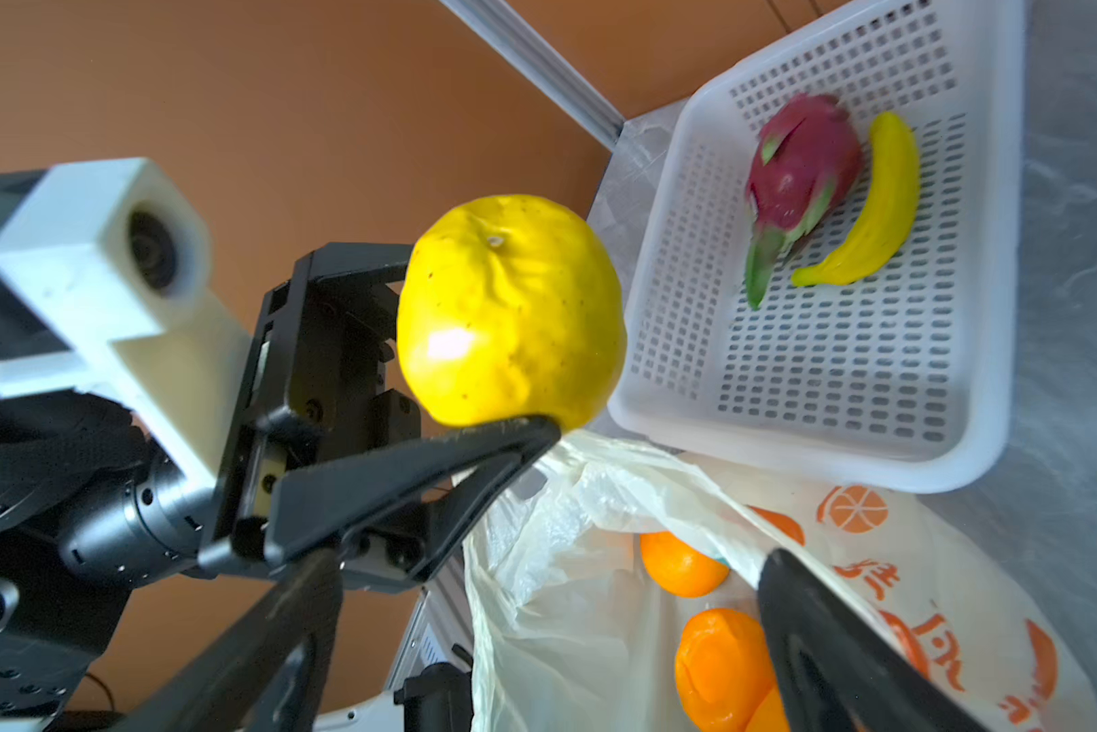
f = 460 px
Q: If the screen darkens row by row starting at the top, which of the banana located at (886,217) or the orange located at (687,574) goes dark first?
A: The banana.
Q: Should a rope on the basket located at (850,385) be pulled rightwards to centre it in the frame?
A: No.
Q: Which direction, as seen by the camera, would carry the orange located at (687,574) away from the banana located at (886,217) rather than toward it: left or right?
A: Left.
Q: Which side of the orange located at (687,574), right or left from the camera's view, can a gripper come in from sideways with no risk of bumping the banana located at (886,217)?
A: Left.
